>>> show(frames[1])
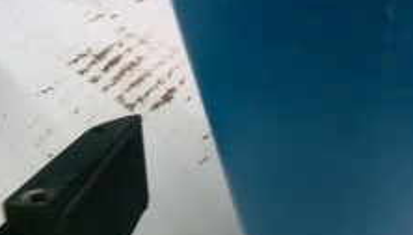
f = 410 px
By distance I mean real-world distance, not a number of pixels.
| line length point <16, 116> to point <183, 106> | 8.6 cm |
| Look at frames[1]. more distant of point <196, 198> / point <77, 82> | Point <77, 82> |
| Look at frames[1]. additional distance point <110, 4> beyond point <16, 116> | 5.2 cm |
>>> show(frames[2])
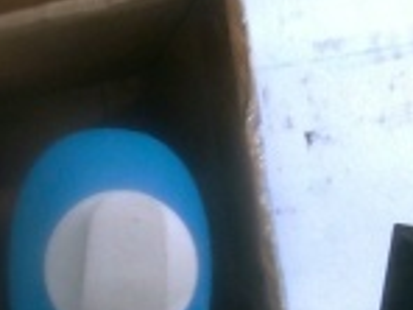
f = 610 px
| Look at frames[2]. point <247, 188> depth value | 19.1 cm |
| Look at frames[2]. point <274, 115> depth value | 35.1 cm |
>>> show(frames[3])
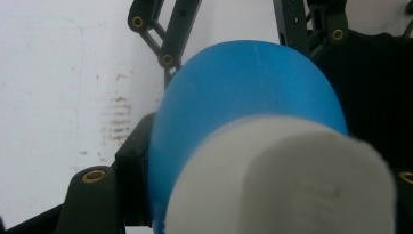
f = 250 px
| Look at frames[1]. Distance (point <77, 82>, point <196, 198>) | 10.3 cm |
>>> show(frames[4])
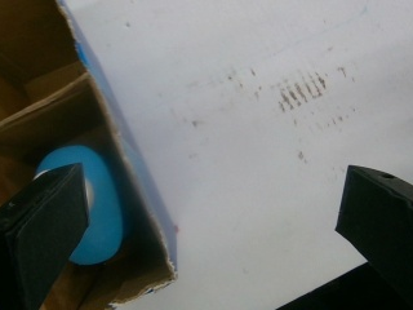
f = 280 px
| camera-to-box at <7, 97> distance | 27.4 cm |
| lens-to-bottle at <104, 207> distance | 21.1 cm |
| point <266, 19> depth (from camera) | 37.7 cm |
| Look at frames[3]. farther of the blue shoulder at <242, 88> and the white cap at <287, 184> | The blue shoulder |
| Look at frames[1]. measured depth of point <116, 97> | 21.4 cm |
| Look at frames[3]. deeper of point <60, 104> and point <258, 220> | Point <60, 104> |
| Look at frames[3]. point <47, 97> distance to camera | 36.6 cm |
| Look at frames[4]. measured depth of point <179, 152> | 34.8 cm |
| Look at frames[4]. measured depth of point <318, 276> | 36.8 cm |
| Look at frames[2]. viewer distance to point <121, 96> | 32.4 cm |
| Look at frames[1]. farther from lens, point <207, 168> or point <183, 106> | Point <183, 106> |
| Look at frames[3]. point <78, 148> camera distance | 36.5 cm |
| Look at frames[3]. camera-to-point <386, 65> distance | 43.9 cm |
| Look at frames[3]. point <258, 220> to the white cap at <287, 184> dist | 1.0 cm |
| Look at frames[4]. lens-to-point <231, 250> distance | 35.2 cm |
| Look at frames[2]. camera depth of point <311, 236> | 34.8 cm |
